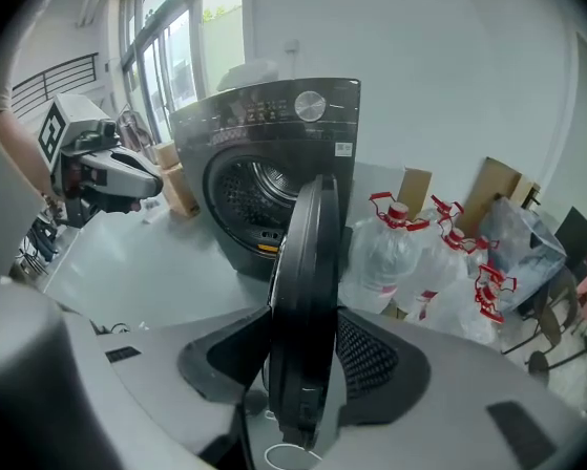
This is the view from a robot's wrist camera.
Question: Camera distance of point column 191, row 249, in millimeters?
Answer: 1134 mm.

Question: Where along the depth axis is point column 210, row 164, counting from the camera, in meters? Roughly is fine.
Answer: 0.47 m.

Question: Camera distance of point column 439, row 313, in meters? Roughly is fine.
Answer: 0.46 m.

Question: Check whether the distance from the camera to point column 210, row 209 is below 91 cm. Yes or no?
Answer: Yes.

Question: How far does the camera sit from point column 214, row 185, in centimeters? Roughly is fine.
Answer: 55 cm.

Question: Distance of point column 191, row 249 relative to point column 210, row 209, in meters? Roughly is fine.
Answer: 0.70 m.

